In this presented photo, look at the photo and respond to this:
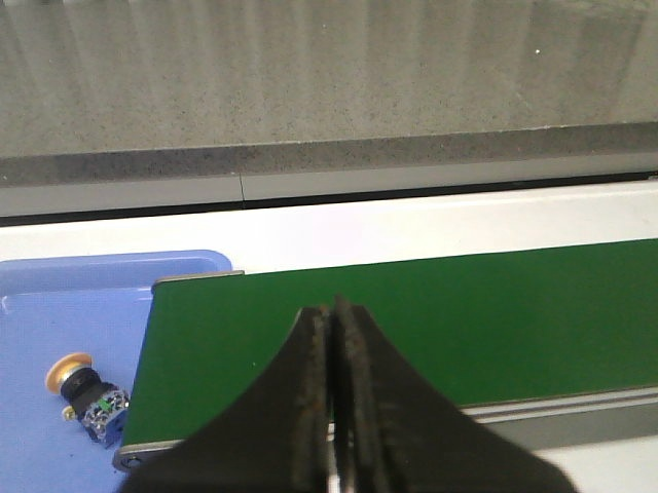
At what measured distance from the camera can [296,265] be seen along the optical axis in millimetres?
552

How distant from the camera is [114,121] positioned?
61.9 cm

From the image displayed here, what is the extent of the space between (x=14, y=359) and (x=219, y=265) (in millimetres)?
196

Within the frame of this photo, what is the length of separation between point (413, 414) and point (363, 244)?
19.88 inches

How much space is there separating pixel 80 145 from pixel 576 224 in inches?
22.77

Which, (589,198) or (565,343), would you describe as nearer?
(565,343)

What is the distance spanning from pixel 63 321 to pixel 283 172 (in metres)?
0.281

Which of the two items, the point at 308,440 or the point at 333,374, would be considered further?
the point at 333,374

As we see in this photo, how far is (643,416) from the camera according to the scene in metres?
0.372

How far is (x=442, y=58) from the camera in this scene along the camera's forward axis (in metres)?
0.776

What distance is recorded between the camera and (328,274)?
1.464 ft

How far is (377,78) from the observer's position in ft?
2.359

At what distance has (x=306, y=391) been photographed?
7.9 centimetres

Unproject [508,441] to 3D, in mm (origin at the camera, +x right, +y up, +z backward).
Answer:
(23, -28, -65)

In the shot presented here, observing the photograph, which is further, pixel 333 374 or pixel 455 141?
pixel 455 141

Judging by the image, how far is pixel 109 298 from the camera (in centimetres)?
51.3

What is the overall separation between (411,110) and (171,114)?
303mm

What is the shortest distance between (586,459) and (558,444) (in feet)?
0.070

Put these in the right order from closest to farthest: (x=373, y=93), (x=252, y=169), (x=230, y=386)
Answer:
(x=230, y=386) → (x=252, y=169) → (x=373, y=93)

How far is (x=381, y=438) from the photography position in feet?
0.216

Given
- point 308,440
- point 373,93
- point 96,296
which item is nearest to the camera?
point 308,440

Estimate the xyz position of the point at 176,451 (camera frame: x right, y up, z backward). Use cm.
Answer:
(-1.9, -2.7, -6.1)

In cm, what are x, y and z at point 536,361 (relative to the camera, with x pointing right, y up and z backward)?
(15.2, -10.1, -37.4)
